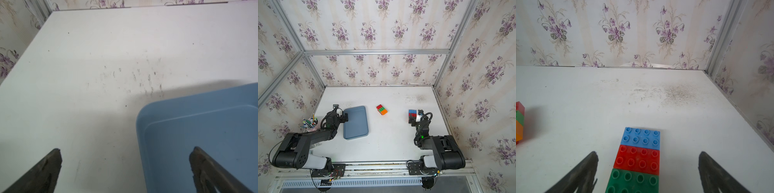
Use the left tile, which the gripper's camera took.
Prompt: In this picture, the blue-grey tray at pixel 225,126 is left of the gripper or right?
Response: Right.

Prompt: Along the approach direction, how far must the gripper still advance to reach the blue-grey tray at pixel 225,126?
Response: About 6.3 centimeters.

